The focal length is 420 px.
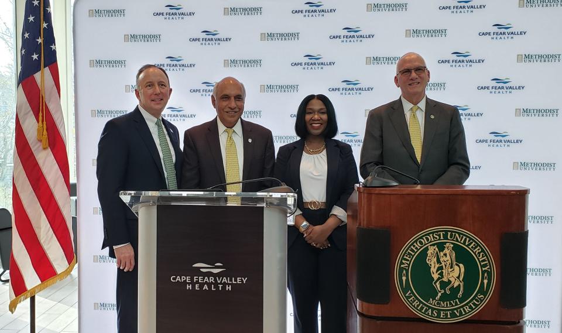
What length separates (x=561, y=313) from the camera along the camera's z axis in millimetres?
3105

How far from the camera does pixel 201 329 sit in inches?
44.4

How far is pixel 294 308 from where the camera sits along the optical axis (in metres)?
2.30

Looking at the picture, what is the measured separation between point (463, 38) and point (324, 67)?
1.05 metres

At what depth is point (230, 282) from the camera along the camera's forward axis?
113 cm

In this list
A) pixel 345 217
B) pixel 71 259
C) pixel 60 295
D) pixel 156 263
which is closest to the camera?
pixel 156 263

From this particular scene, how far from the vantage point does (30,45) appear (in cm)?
255

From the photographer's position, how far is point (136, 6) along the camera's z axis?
10.8ft

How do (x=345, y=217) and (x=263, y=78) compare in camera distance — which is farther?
(x=263, y=78)

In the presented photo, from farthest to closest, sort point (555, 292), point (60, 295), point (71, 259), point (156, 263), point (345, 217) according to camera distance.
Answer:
point (60, 295), point (555, 292), point (71, 259), point (345, 217), point (156, 263)

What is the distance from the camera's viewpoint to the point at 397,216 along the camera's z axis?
1.16 meters

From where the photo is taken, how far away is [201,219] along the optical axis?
114 cm

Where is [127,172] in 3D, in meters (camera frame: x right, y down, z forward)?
(-0.83, 0.03, 2.26)

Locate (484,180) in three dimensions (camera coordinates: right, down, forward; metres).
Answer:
(1.55, 0.11, 3.20)

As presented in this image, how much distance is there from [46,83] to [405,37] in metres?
2.49

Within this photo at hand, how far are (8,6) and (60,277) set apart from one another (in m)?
4.76

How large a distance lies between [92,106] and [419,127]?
2500 millimetres

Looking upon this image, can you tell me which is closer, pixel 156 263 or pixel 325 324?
pixel 156 263

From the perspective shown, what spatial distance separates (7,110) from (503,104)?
5.86 metres

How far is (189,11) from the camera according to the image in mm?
3271

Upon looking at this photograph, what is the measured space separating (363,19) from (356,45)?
0.67 ft

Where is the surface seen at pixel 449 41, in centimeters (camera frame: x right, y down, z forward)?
(126, -93, 312)
